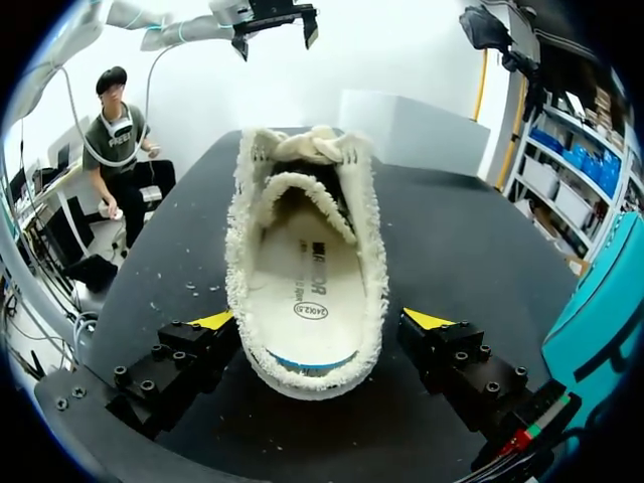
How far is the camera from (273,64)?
3.592 feet

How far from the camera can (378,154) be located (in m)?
0.399

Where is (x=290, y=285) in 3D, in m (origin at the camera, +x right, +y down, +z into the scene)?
(-0.018, 0.024, 0.110)

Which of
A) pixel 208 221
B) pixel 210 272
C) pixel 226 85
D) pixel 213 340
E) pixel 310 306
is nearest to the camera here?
pixel 213 340

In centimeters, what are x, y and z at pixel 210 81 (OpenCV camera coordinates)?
(-81.6, -114.5, 105.7)

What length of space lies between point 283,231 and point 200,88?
168.7cm

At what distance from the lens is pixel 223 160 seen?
0.359 meters

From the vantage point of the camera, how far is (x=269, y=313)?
0.302ft

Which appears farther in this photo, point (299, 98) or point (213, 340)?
point (299, 98)

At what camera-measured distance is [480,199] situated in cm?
32.4

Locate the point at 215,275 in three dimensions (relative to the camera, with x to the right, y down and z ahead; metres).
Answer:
(-0.085, 0.028, 0.151)

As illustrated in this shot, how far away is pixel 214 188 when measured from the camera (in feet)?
0.867

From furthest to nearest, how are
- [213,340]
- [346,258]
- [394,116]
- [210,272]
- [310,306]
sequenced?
1. [394,116]
2. [210,272]
3. [346,258]
4. [310,306]
5. [213,340]

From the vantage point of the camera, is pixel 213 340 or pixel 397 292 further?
pixel 397 292

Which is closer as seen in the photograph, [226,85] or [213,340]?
[213,340]

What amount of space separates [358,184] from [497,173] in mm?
2401

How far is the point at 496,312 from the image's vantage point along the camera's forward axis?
13.5 cm

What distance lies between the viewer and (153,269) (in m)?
0.146

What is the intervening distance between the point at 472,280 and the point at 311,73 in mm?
1613

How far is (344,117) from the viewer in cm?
57.6

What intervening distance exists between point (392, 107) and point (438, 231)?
0.815ft

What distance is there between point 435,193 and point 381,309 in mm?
288
